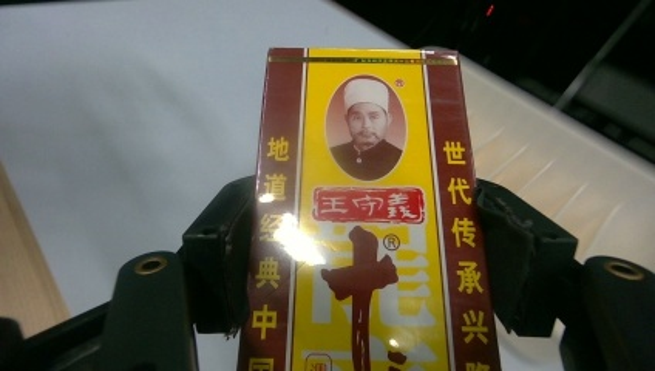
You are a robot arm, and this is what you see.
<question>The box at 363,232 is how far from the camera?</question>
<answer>7.3 centimeters from the camera.</answer>
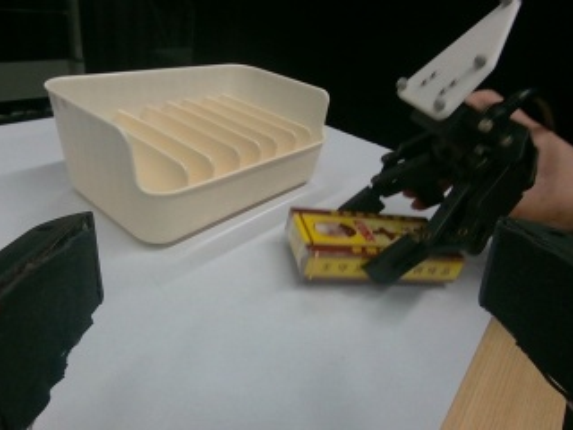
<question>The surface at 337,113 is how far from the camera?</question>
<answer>127.5 centimeters from the camera.</answer>
